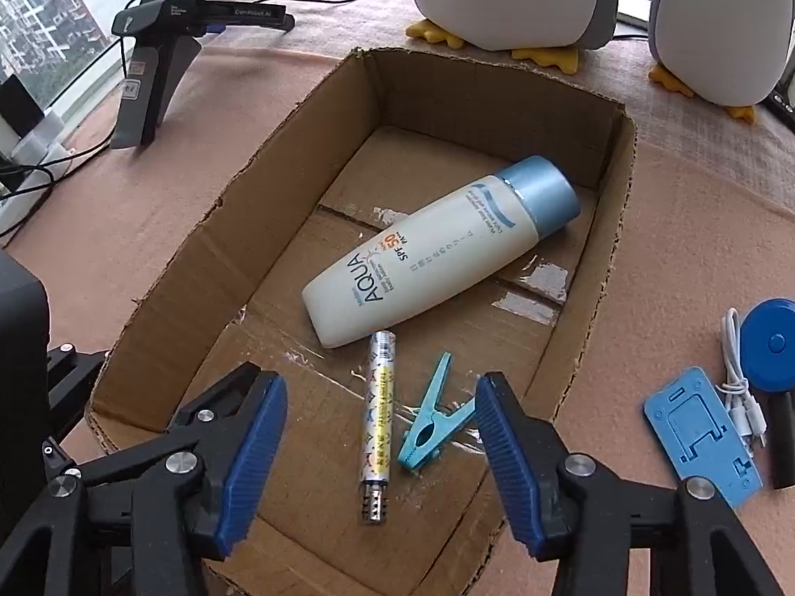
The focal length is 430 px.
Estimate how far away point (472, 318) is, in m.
0.206
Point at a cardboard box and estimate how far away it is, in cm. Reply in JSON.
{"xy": [398, 128], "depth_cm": 27.6}
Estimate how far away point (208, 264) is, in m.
0.201
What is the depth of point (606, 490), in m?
0.062
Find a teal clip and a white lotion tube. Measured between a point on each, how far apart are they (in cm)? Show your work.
Teal clip: pixel (433, 428), depth ~ 17.1 cm
White lotion tube: pixel (467, 235), depth ~ 19.1 cm
Difference in the image plane ~ 8.5 cm
Depth difference = 19.1 - 17.1 = 2.0 cm
Straight-line distance = sqrt(difference in the image plane**2 + depth difference**2) = sqrt(8.5**2 + 2.0**2) = 8.7 cm
